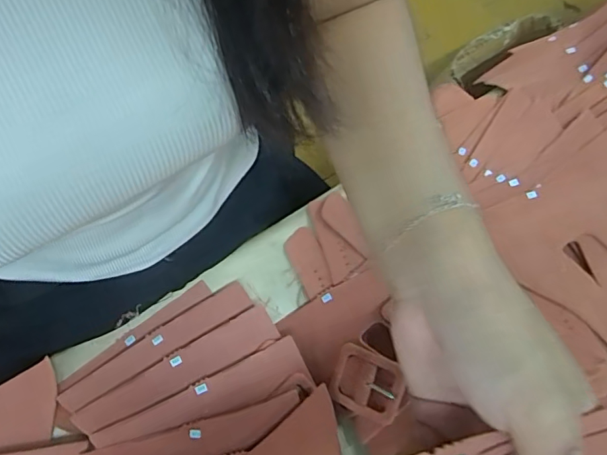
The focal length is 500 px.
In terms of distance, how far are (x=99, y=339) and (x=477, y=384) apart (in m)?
0.302

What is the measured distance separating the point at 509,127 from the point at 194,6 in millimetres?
388

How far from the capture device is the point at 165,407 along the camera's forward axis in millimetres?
360

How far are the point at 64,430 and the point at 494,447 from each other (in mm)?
315

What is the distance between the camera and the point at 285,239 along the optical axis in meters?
0.444

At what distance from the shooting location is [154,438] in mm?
354

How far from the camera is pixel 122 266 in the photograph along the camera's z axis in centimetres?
35.1

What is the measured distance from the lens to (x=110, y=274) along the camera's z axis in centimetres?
35.1

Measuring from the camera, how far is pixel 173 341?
387mm

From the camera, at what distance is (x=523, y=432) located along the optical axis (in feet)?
0.647

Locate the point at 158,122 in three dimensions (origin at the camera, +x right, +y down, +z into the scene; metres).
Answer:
(-0.066, -0.047, 0.216)

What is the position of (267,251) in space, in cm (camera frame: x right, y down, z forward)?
(-3.3, 2.1, 43.6)

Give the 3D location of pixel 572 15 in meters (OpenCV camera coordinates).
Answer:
(0.741, -0.599, 1.525)

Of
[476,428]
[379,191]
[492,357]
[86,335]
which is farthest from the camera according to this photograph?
[86,335]

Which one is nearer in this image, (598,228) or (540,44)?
(598,228)

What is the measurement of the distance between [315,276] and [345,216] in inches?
2.31

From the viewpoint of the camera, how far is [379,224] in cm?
26.2

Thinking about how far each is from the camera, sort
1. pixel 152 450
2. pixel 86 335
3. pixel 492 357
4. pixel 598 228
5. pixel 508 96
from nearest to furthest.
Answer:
1. pixel 492 357
2. pixel 152 450
3. pixel 86 335
4. pixel 598 228
5. pixel 508 96

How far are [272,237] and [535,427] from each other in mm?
277

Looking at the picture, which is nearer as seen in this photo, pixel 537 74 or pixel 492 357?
pixel 492 357

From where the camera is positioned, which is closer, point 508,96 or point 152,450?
point 152,450

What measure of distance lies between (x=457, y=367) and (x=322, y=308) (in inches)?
8.05

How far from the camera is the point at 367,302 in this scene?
1.324 feet
